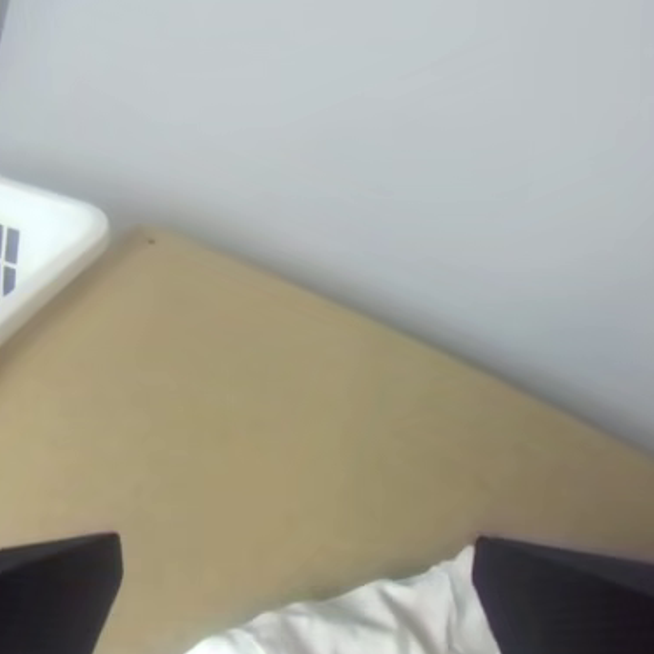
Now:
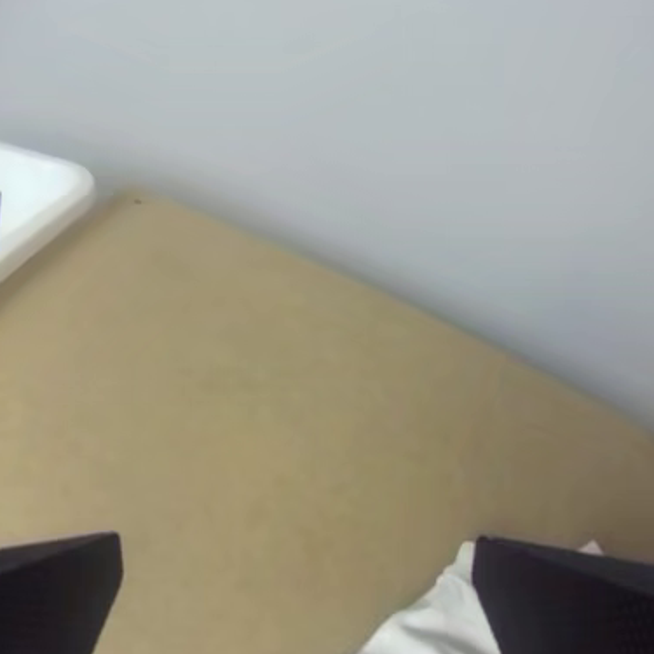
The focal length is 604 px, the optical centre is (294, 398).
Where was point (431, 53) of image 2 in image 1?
[435, 85]
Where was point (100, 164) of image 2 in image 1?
[114, 203]
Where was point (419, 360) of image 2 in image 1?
[424, 392]
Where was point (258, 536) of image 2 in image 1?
[267, 568]
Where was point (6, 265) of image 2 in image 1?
[26, 309]
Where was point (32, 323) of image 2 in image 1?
[51, 365]
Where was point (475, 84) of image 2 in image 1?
[478, 115]
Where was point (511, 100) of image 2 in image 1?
[514, 130]
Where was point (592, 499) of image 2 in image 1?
[591, 525]
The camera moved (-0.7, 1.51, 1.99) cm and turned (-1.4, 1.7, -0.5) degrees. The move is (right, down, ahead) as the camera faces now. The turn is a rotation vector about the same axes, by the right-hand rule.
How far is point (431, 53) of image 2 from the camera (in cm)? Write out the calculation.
In image 1: (435, 85)
Lens distortion: too large to triangulate
Depth ~ 55.0 cm
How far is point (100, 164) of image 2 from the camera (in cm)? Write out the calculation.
In image 1: (114, 203)
Lens distortion: too large to triangulate
Depth ~ 72.4 cm
